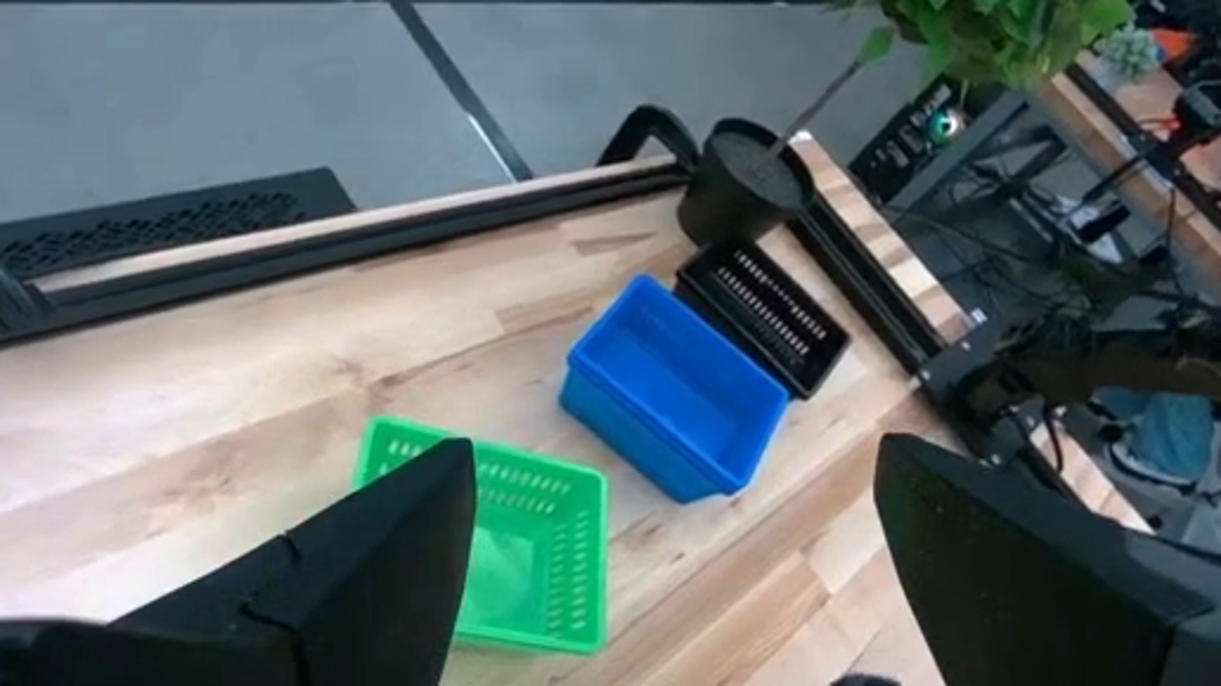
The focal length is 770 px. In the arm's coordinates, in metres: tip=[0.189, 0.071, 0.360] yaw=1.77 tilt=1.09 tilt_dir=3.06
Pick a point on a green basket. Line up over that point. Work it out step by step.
Green basket: at (538, 568)
Where the gripper would land: below the picture
Error right in the picture ≈ 0.133 m
Error up in the picture ≈ 0.139 m
Picture right, in the arm's axes = (cos(yaw), sin(yaw)) = (cos(1.77), sin(1.77)) = (-0.198, 0.980)
Picture up, in the arm's axes = (-sin(yaw), cos(yaw)) = (-0.980, -0.198)
Move = error right × picture right + error up × picture up = 0.133 × (-0.198, 0.980) + 0.139 × (-0.980, -0.198) = (-0.163, 0.103) m
Target = tip + move = (0.189, 0.071) + (-0.163, 0.103) = (0.026, 0.174) m
Distance to move = √((-0.163)² + 0.103²) = 0.193 m
Lined up before the move (within 0.02 m)? 0.193 ≥ 0.02, so no
